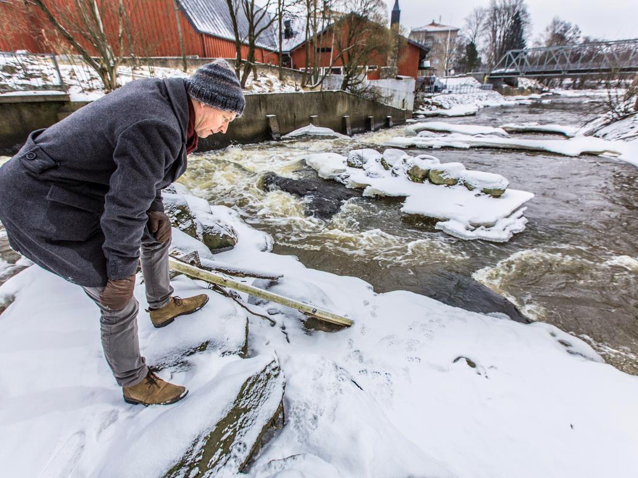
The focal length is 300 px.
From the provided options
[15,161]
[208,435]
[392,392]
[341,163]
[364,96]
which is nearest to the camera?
[15,161]

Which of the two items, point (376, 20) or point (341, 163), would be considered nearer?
point (341, 163)

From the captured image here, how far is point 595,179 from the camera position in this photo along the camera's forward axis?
8501mm

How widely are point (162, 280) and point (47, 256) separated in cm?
76

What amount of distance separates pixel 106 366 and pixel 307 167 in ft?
26.0

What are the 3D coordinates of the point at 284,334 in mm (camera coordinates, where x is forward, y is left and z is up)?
(2539, 291, -797)

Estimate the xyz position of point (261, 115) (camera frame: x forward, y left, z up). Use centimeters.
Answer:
(1279, 242, 523)

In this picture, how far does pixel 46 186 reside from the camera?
120 centimetres

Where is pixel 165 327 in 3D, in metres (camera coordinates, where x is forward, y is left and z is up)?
(2.00, 1.02, -0.58)

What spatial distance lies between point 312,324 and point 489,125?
67.1 ft

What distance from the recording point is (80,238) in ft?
4.18

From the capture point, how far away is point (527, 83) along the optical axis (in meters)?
44.9

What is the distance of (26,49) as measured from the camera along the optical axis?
13.1 metres

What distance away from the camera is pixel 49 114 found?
27.6 ft

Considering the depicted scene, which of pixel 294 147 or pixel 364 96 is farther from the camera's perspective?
pixel 364 96

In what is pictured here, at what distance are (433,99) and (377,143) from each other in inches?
760

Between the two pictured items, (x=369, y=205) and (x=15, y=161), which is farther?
(x=369, y=205)

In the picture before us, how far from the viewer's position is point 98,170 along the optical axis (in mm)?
1260

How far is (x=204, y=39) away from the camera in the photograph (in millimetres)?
18527

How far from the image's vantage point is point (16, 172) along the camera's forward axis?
1165 millimetres

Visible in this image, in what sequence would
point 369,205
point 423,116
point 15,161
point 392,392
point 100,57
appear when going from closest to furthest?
point 15,161, point 392,392, point 369,205, point 100,57, point 423,116

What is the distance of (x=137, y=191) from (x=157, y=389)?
1.05m

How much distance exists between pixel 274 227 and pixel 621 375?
4.74 meters
